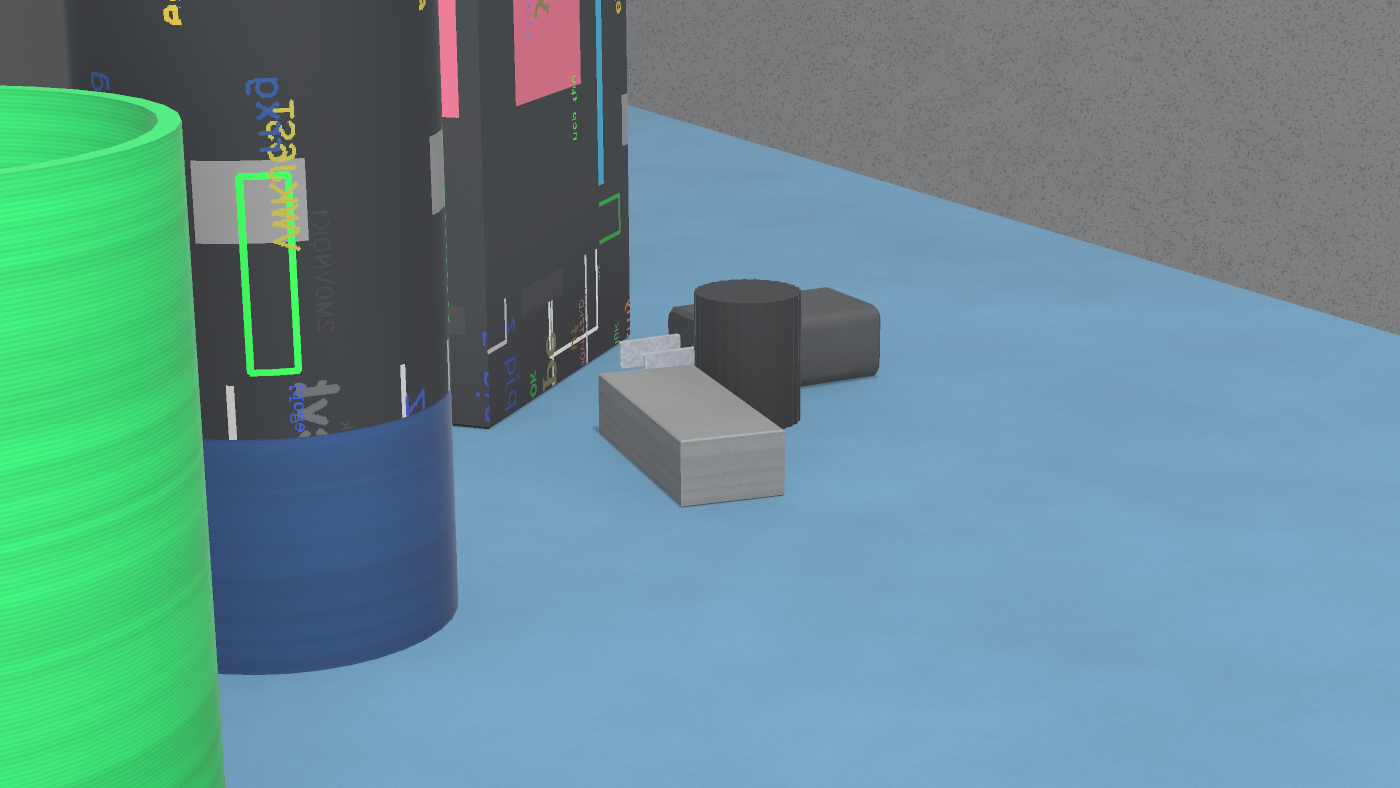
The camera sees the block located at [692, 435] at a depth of forty-five centimetres.
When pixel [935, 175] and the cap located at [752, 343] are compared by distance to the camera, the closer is the cap located at [752, 343].
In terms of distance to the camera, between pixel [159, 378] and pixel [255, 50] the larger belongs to pixel [255, 50].
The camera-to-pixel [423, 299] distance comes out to thirty-seven centimetres.
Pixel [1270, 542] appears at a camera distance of forty-three centimetres.
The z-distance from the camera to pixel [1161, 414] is fifty-two centimetres.
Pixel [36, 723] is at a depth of twenty-eight centimetres.
